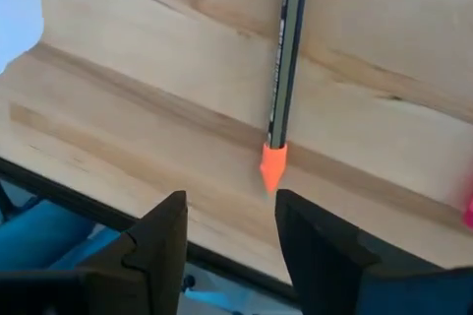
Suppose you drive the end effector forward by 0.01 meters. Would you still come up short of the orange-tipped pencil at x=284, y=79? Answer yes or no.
Yes

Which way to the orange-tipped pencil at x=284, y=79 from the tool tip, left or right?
My answer: right.

